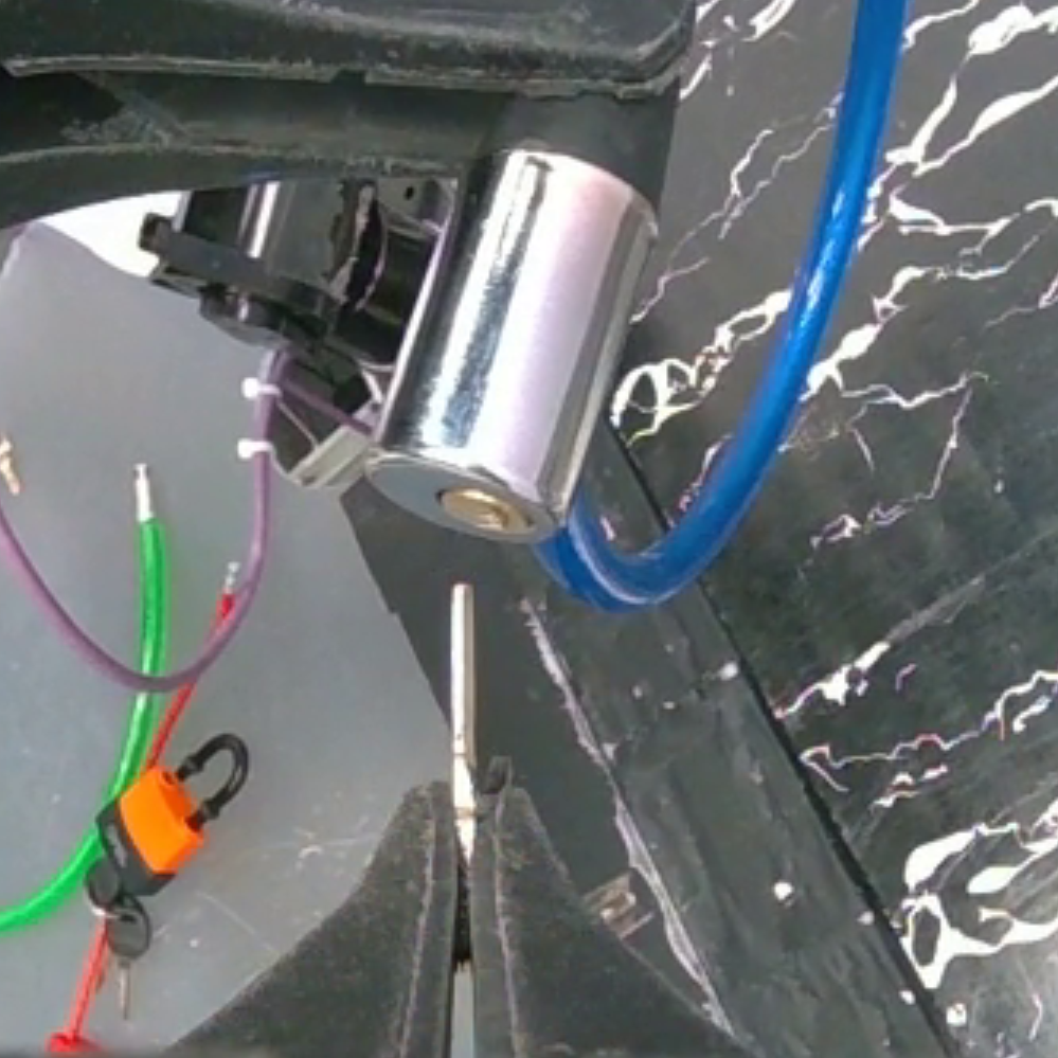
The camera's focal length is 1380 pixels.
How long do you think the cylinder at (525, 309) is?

4.4 centimetres

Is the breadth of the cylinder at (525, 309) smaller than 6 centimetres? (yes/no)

yes

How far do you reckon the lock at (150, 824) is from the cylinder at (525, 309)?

51.2 centimetres

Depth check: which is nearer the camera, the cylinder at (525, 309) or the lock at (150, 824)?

the cylinder

